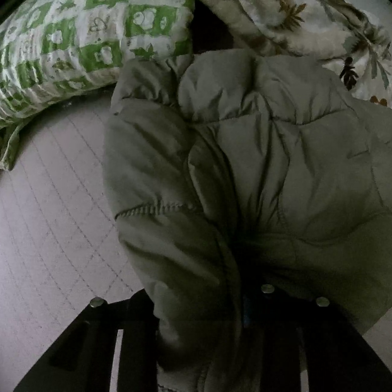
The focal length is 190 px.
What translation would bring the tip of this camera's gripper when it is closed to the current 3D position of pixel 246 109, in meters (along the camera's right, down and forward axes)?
(0.031, -0.111, 0.003)

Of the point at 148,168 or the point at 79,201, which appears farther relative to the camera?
the point at 79,201

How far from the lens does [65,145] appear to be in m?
0.20

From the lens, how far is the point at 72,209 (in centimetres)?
17.4

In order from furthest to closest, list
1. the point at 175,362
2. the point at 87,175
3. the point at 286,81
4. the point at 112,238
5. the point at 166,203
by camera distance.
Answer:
the point at 87,175 → the point at 112,238 → the point at 286,81 → the point at 166,203 → the point at 175,362

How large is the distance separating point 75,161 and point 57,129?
0.09 metres

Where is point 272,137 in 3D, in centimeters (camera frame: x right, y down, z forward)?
(5.6, -4.4, 12.3)

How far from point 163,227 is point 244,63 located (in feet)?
0.47

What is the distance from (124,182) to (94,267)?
0.359 feet

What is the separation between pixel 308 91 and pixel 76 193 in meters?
0.25

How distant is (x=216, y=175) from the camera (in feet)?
0.39

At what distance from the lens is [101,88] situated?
9.40 inches

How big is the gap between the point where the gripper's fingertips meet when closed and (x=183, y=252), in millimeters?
49

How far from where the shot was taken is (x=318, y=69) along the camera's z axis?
11.3 centimetres

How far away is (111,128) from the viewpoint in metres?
0.12

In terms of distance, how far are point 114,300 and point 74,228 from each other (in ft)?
0.28

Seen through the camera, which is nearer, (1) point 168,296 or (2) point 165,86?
(1) point 168,296

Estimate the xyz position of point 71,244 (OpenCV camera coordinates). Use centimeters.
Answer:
(-13.3, 4.9, 15.9)

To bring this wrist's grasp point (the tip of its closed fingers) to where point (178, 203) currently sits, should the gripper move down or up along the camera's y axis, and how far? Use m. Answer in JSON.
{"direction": "up", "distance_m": 0.038}

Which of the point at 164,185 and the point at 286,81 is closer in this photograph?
the point at 164,185

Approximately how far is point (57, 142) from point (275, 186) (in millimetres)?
274

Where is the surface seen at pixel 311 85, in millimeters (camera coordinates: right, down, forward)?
(98, -99, 117)

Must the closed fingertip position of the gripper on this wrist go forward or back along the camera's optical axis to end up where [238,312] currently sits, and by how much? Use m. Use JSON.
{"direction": "back", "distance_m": 0.051}

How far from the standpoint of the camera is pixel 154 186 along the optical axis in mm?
100

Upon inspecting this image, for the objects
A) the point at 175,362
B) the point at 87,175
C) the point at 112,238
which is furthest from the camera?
the point at 87,175

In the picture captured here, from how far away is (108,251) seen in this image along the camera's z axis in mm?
162

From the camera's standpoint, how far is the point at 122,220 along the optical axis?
0.10m
